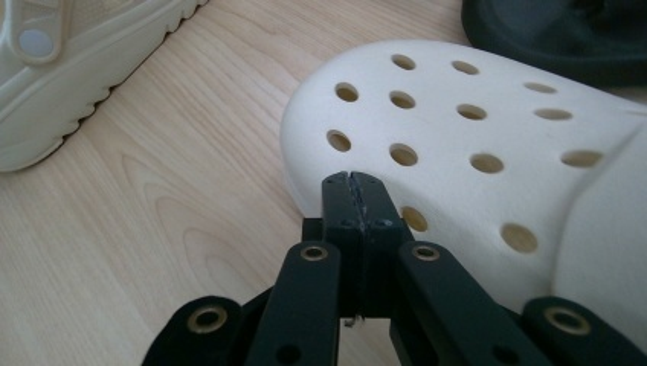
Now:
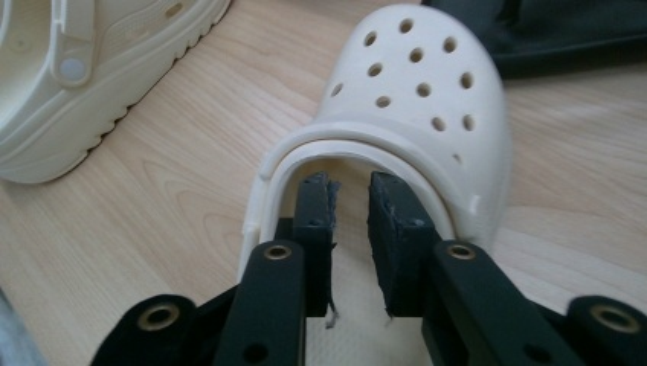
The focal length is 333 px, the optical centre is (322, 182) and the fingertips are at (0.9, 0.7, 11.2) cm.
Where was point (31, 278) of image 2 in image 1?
out of view
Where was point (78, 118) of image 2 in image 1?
[48, 100]
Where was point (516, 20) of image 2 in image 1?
[600, 9]
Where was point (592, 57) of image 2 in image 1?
out of view
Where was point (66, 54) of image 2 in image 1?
[26, 24]
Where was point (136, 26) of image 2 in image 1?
out of view
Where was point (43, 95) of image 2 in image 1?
[4, 72]
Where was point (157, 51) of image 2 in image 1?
[145, 22]
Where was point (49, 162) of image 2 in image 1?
[16, 149]
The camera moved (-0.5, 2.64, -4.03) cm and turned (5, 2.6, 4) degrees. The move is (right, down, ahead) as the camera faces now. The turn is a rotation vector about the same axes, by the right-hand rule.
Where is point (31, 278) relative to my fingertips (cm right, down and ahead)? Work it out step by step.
Match in image 1: out of view, so can't triangulate
Estimated depth ~ 22.9 cm
Right of the camera ~ -20.3 cm
Down from the camera ~ 6.7 cm
Offset = (right, down, depth) - fingertips = (-20.3, 6.7, 22.9) - (0.9, 0.7, 11.2) = (-21.2, 6.0, 11.7) cm
Would the fingertips close on that exact spot? no
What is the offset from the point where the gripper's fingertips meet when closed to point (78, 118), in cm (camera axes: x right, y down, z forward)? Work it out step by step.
Match in image 1: (48, 100)
Lens distortion: small
With the camera's turn undone = (48, 100) rotated by (-5, -2.6, -4) degrees = (22, 148)
Parallax in x = 22 - 78 = -56 px
Pixels from centre = 22 - 322 = -300 px
Depth = (focal length * move right - pixels from centre * move ahead) / parallax = (333 * (-0.5) - (-300) * (-4.03)) / (-56) = (-166.5 - 1209) / (-56) = -1375.5 / (-56) = 24.6 cm
Right of the camera ~ -18.2 cm
Down from the camera ~ -4.8 cm
Offset = (right, down, depth) - fingertips = (-18.2, -4.8, 24.6) - (0.9, 0.7, 11.2) = (-19.1, -5.5, 13.4) cm
Would the fingertips close on that exact spot? no
